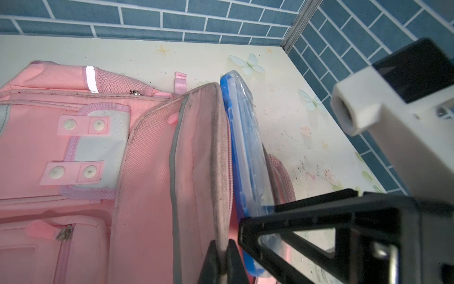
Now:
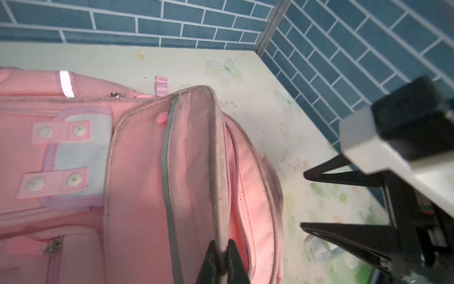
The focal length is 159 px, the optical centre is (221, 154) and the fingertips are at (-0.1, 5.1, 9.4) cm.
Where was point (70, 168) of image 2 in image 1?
[87, 161]
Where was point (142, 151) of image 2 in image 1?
[151, 149]
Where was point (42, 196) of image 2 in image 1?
[61, 185]
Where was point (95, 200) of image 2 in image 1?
[106, 193]
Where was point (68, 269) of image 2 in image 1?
[75, 257]
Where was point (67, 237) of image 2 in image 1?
[77, 225]
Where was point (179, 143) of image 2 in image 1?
[186, 142]
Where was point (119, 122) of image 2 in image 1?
[136, 122]
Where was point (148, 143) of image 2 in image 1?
[158, 142]
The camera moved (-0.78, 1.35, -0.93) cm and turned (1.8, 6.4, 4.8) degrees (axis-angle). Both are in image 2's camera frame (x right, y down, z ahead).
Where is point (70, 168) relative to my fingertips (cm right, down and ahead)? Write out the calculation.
In image 1: (87, 161)
Lens distortion: small
With the camera's turn undone = (87, 161) rotated by (-1.8, -6.4, -4.8) degrees = (54, 180)
Parallax in x = 54 - 70 = -16 px
Pixels from centre = 54 - 221 = -167 px
Depth = (focal length * move right - pixels from centre * move ahead) / parallax = (159 * (-0.78) - (-167) * (-0.93)) / (-16) = (-124.02 - 155.31) / (-16) = -279.33 / (-16) = 17.5 cm
Right of the camera = (x - centre x) * depth / focal length = (70 - 221) * 17.5 / 159 = -16.6 cm
Down from the camera = (y - centre y) * depth / focal length = (168 - 154) * 17.5 / 159 = 1.5 cm
Offset = (right, down, depth) - fingertips = (-16.6, 1.5, 17.5) - (-0.1, 5.1, 9.4) = (-16.5, -3.6, 8.1) cm
Between the fingers? no
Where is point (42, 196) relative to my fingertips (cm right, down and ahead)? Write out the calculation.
In image 1: (61, 185)
Lens distortion: small
With the camera's turn undone = (61, 185) rotated by (-1.8, -6.4, -4.8) degrees = (23, 211)
Parallax in x = 23 - 42 = -19 px
Pixels from centre = 23 - 221 = -198 px
Depth = (focal length * move right - pixels from centre * move ahead) / parallax = (159 * (-0.78) - (-198) * (-0.93)) / (-19) = (-124.02 - 184.14) / (-19) = -308.16 / (-19) = 16.2 cm
Right of the camera: about -18.3 cm
Down from the camera: about 3.9 cm
Offset = (right, down, depth) - fingertips = (-18.3, 3.9, 16.2) - (-0.1, 5.1, 9.4) = (-18.2, -1.2, 6.8) cm
Between the fingers? no
